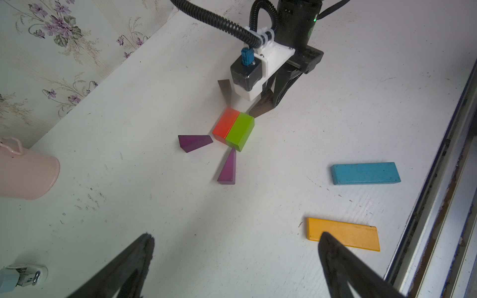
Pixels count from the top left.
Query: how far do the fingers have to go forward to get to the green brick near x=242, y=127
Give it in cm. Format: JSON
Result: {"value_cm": 22.6}
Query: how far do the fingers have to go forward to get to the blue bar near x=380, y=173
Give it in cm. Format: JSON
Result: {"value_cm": 15.1}
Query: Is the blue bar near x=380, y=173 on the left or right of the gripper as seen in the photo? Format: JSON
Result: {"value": "right"}
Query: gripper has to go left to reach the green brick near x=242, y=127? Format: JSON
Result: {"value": false}
